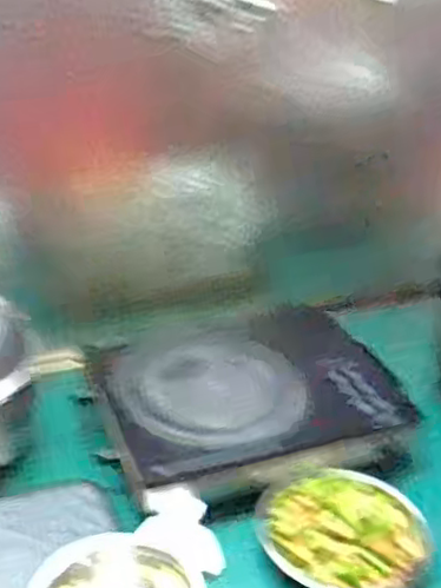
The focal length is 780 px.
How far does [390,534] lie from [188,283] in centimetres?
71.5

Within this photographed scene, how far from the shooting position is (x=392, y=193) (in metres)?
1.520

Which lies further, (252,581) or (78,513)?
(78,513)

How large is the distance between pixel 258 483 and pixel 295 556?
0.369ft

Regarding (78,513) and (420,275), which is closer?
(78,513)

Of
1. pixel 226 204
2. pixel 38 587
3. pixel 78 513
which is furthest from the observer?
pixel 226 204

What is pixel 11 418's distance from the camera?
1.047 metres

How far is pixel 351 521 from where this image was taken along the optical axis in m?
0.895

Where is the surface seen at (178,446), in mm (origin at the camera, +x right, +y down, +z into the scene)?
(-53, 191, 959)

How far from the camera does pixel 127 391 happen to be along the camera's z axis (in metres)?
1.039

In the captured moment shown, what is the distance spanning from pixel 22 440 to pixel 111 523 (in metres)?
0.176

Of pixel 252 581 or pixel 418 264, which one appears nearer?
pixel 252 581

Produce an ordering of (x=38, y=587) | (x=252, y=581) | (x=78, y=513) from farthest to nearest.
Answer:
(x=78, y=513)
(x=252, y=581)
(x=38, y=587)

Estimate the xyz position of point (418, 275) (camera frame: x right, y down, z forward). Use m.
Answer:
(0.393, -0.034, 1.559)

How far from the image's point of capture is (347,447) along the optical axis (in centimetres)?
100.9

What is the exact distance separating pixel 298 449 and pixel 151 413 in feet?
0.652

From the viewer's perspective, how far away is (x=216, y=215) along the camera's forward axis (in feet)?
4.800

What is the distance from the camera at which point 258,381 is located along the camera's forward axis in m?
1.071

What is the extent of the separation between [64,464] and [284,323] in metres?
0.470

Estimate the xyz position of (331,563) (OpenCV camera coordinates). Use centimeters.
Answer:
(12.6, 30.6, 84.7)

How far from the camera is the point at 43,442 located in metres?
1.025

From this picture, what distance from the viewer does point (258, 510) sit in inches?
35.78

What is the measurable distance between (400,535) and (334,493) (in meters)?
0.094
